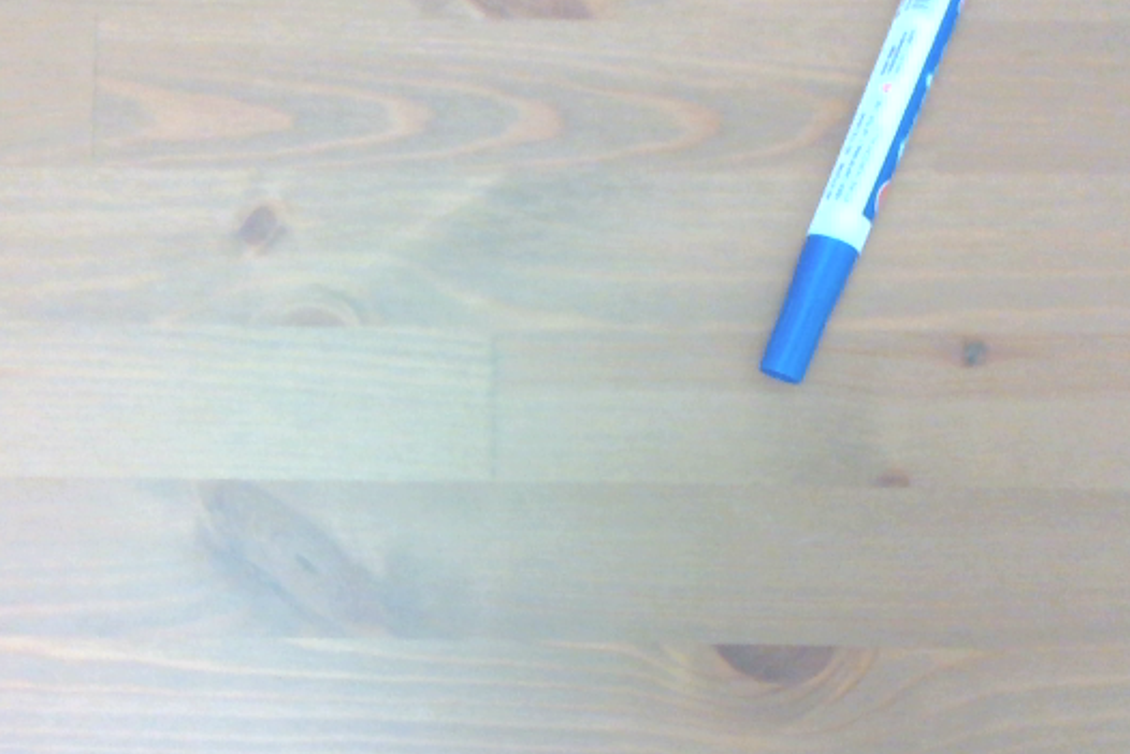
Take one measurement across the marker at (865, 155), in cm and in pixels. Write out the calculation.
Real size ≈ 1.6 cm
Edge pixels: (843, 146), (897, 168)
Size in the image = √((897 - 843)² + (168 - 146)²) = 58 px
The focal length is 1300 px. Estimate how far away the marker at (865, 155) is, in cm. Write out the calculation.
Distance from the camera = focal length × real size / size in the image = 1300 × 1.6 / 58 = 35.9 cm
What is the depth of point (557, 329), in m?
0.38
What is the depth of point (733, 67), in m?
0.38
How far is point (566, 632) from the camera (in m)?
0.37
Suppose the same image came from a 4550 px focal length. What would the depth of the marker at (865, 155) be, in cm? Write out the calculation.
Distance from the camera = focal length × real size / size in the image = 4550 × 1.6 / 58 = 125.5 cm
